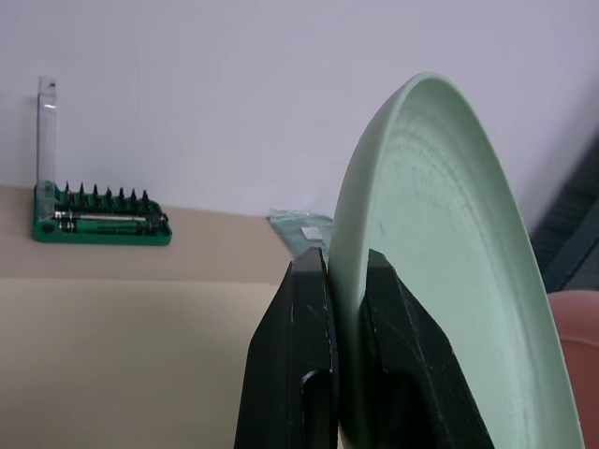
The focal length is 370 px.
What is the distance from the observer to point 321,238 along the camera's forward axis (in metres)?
0.63

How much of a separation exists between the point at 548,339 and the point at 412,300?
7.12 inches

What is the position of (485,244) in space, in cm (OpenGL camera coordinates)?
(10.4, -1.0, -20.6)

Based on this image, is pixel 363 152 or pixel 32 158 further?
pixel 32 158

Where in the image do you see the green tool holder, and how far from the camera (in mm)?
(101, 216), 449 mm

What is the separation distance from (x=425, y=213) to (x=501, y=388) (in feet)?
0.34

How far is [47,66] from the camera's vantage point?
0.42 metres

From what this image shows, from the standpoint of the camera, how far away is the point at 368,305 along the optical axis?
6.8cm

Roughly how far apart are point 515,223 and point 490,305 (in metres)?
0.05

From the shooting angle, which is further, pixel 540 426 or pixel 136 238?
pixel 136 238

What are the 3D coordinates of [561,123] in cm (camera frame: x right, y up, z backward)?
(65.1, 25.6, -90.7)

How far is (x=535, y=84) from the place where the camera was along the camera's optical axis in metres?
0.82

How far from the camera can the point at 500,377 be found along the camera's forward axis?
19.0 centimetres

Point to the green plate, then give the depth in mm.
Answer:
(439, 262), 170 mm

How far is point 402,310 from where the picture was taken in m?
0.07

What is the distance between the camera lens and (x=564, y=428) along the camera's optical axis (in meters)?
0.18

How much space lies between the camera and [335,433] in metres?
0.06
